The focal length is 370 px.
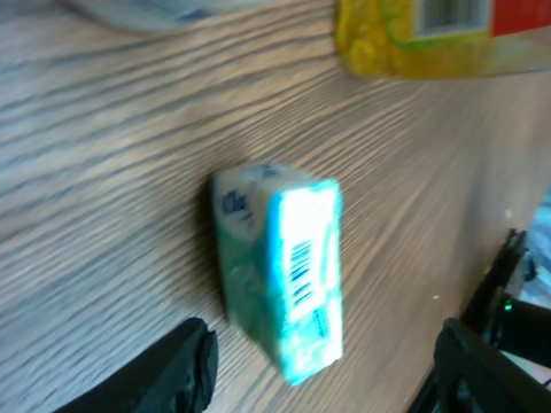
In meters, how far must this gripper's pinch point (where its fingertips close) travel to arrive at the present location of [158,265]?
0.07

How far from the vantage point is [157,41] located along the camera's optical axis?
13.0 cm

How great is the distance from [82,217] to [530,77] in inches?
21.39

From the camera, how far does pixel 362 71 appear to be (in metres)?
0.19

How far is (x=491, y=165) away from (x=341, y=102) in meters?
0.28

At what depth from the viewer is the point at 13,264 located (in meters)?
0.11

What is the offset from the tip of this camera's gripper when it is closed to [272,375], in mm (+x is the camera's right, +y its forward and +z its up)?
(-10, 103, -56)

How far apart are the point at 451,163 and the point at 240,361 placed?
249 millimetres

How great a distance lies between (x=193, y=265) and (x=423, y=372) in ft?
0.96

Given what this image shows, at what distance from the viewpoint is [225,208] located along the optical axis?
0.459 feet

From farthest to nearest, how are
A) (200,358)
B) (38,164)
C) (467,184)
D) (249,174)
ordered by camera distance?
(467,184)
(249,174)
(38,164)
(200,358)

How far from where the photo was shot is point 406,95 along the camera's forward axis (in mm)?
247

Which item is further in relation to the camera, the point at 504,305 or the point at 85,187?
the point at 504,305

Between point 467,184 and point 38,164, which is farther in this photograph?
point 467,184

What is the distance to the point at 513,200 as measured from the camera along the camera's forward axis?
488 millimetres

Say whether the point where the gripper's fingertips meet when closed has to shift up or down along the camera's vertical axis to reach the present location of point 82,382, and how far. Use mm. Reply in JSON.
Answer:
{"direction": "down", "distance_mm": 26}

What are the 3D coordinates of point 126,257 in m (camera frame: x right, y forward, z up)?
(-0.051, 0.136, -0.018)

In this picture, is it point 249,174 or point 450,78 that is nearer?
point 249,174

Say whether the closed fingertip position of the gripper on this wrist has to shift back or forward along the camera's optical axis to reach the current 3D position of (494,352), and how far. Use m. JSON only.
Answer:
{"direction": "back", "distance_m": 0.025}

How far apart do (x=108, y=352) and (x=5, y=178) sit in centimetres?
6.7

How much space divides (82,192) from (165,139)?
33mm

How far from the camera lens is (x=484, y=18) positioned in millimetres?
137

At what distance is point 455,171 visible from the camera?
0.33 m

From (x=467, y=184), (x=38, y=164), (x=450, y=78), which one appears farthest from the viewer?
(x=467, y=184)

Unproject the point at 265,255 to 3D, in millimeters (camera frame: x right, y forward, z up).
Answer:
(-3, 123, -16)

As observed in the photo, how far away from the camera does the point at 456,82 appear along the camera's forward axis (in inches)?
11.72

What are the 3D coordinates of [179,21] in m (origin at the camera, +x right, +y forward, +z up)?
(-0.032, 0.130, 0.063)
